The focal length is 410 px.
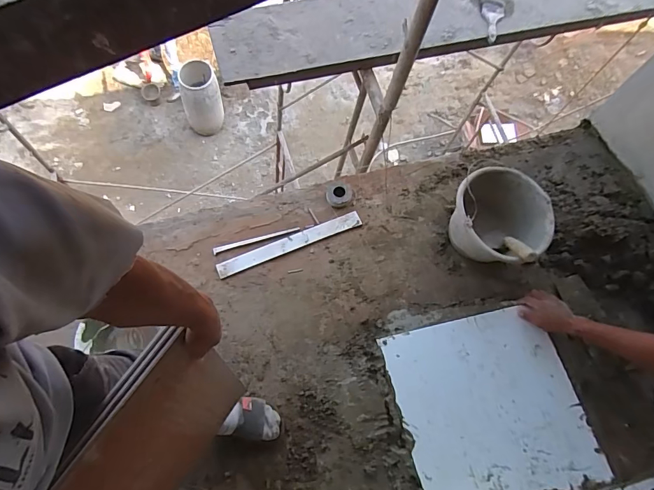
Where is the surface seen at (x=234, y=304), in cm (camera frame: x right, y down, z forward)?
(-29.4, 18.8, 126.7)

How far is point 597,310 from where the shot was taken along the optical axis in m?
1.380

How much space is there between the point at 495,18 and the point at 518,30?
109mm

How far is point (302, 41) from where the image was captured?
1392 millimetres

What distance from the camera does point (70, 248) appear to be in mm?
269

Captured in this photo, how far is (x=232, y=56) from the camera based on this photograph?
1326 mm

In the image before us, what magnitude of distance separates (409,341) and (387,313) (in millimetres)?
106

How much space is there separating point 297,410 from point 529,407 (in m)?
0.653

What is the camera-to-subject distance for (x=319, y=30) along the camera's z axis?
1.421 meters

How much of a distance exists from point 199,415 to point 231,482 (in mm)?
431

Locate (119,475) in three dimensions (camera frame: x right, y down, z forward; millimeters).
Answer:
(-319, 353, 599)

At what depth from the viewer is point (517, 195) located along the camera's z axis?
1312mm

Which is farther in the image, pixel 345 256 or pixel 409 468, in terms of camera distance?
pixel 345 256

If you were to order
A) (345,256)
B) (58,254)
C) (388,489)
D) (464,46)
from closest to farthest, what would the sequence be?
(58,254)
(388,489)
(345,256)
(464,46)

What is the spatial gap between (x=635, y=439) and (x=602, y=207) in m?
0.714

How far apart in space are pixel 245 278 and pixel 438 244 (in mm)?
654

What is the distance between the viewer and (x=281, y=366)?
1217 millimetres

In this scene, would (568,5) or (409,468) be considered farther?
(568,5)

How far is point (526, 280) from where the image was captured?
1.382 m

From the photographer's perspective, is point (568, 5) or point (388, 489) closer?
point (388, 489)

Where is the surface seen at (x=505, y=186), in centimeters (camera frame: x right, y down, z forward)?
(54.3, -18.0, 132.7)

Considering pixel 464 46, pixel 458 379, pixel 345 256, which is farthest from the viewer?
pixel 464 46

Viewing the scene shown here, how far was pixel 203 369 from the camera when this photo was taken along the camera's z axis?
0.694 m
